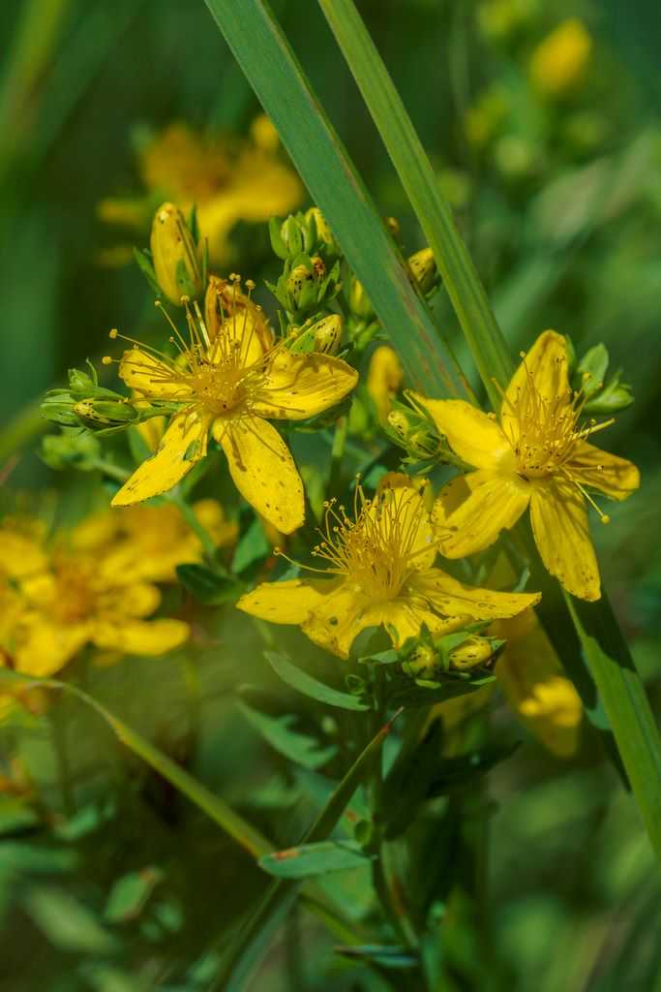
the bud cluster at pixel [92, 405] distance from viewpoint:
135 mm
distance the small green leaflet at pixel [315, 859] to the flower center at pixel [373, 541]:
26 mm
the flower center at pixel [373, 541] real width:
10 mm
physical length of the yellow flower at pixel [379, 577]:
24 mm
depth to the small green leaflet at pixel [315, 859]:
137 mm
